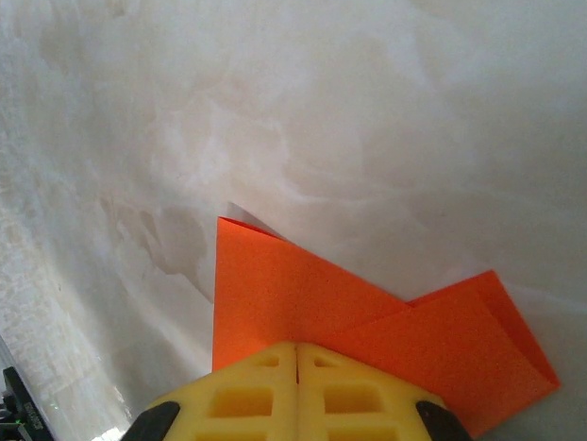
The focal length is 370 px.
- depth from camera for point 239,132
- 9.2 centimeters
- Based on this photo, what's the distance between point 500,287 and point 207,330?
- 9.2 centimeters
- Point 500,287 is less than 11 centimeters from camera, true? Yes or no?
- yes
